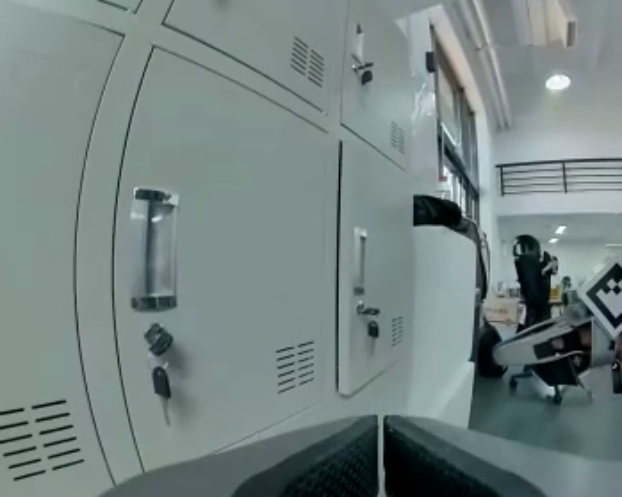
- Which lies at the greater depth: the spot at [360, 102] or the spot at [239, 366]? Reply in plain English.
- Farther: the spot at [360, 102]
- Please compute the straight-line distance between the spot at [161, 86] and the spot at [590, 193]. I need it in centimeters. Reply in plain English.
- Around 731.9 cm.
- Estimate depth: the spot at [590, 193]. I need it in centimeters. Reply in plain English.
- Roughly 395.4 cm.
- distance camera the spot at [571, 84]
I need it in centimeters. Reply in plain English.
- It's 402.9 cm away.
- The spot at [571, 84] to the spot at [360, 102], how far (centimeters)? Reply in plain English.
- approx 768.7 cm
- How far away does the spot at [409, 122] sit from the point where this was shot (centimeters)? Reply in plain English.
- Somewhere near 67.3 cm.
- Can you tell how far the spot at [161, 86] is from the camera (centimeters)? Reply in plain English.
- Approximately 24.8 cm.
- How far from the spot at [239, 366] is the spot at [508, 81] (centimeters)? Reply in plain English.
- Around 720.7 cm.
